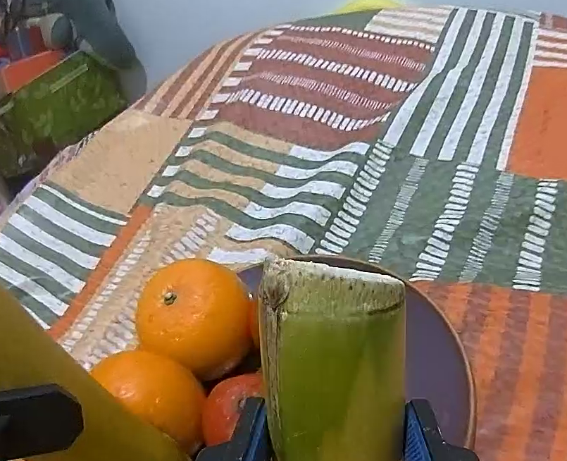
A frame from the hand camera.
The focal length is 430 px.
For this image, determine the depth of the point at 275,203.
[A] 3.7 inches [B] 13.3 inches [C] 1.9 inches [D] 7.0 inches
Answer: [B]
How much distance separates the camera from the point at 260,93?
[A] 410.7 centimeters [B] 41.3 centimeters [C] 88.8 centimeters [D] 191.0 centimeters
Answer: [B]
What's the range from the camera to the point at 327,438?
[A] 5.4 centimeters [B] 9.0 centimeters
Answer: [B]
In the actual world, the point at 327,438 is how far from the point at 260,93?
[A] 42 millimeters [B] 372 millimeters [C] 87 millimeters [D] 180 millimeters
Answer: [B]
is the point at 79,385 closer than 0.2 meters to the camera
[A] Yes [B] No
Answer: [A]
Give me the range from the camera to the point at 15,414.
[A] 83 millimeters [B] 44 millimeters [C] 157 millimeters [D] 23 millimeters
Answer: [A]
